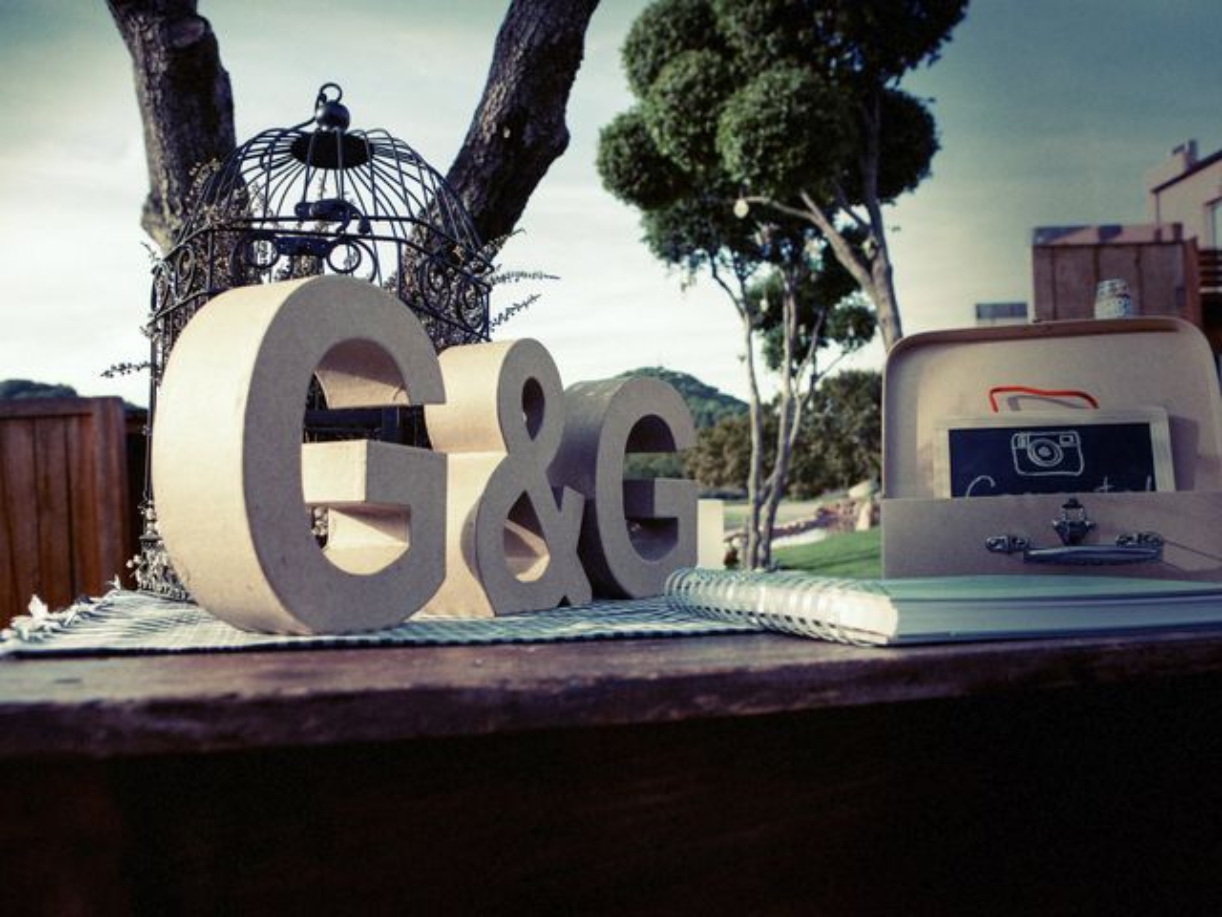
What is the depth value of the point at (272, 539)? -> 33.9 inches
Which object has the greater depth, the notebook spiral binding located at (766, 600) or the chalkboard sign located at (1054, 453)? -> The chalkboard sign
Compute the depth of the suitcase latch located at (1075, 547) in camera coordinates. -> 34.6 inches
